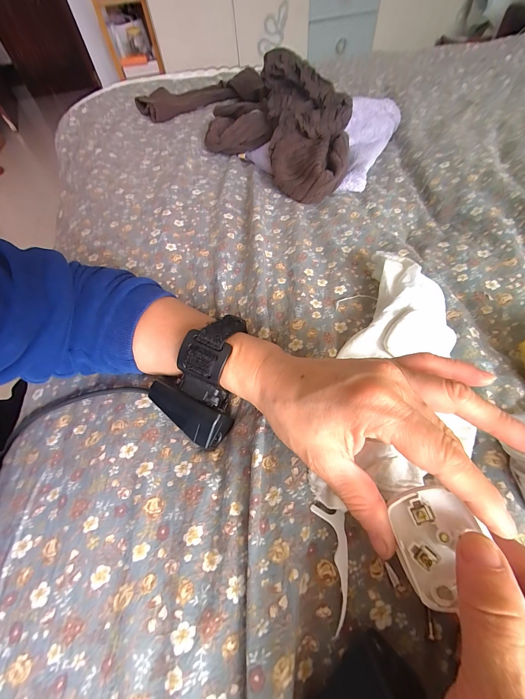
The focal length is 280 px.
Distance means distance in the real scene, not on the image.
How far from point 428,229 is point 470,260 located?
83 millimetres

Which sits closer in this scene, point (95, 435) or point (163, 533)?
point (163, 533)

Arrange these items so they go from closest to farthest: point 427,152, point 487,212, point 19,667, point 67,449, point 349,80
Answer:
1. point 19,667
2. point 67,449
3. point 487,212
4. point 427,152
5. point 349,80

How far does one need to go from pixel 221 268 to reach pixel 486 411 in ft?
0.874

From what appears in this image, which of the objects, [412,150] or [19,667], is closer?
[19,667]

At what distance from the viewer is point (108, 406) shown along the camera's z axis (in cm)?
24.6

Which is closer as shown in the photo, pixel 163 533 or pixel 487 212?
pixel 163 533

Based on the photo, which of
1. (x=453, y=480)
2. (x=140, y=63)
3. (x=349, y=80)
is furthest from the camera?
(x=140, y=63)

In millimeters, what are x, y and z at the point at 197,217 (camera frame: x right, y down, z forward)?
(-89, -182, 383)

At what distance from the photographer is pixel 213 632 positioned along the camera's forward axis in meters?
0.152

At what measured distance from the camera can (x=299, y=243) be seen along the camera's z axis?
0.337 m

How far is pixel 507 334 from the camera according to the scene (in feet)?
0.883

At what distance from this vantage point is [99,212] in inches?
15.43

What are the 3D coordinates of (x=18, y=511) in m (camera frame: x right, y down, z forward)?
(-0.177, 0.118, 0.202)

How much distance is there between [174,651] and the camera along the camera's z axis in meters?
0.147

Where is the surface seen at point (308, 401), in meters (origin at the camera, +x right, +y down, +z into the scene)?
(0.027, 0.030, 0.161)

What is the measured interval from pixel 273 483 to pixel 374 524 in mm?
69

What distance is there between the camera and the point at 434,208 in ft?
1.249

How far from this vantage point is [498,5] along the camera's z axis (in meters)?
1.466

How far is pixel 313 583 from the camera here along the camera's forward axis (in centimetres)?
17.0

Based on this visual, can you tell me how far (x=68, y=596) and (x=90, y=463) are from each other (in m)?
0.078

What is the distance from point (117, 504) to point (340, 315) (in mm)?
247
